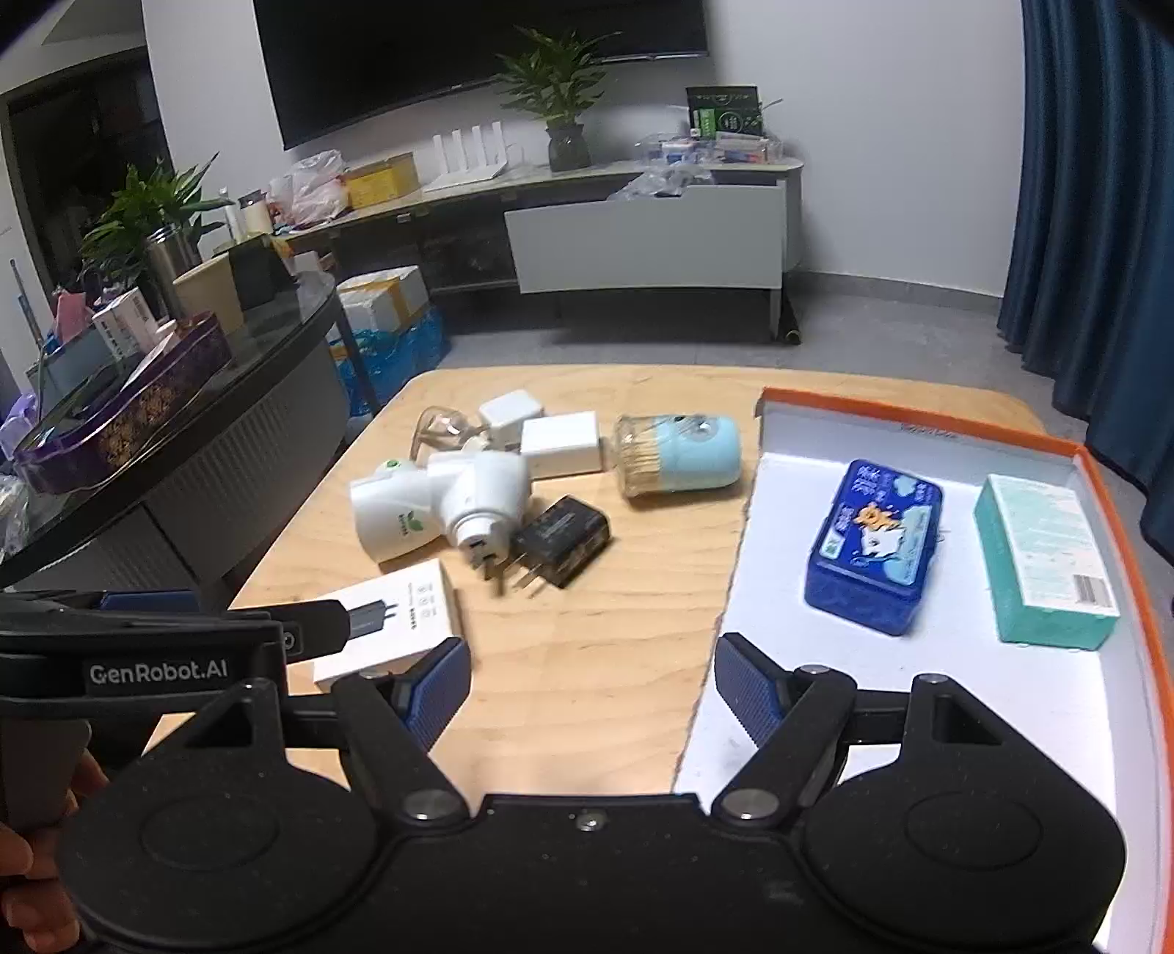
**Question:** Using the black charger as the origin, is the low white cabinet near [646, 235] up or down along the image's vertical axis?
**Answer:** up

**Question:** Horizontally in the photo, is the path from the low white cabinet near [646, 235] to the white charger box near [400, 621] to the right or to the left?
**Answer:** left

**Question:** If the robot picked up the white charger box near [400, 621], would it need to carry it left or right to reach the teal box near [1046, 558]?
**Answer:** right

**Question:** When the toothpick jar is moved to the teal box near [1046, 558], does it go right or left in the photo?
**Answer:** right

**Question:** The blue tin near [874, 544] is where the white charger box near [400, 621] has to end up. Which way does it move, left or right?
**Answer:** right

**Question:** Image-space vertical direction of the orange-rimmed white tray near [918, 434] relative to the low white cabinet near [646, 235]: up or down?
**Answer:** down

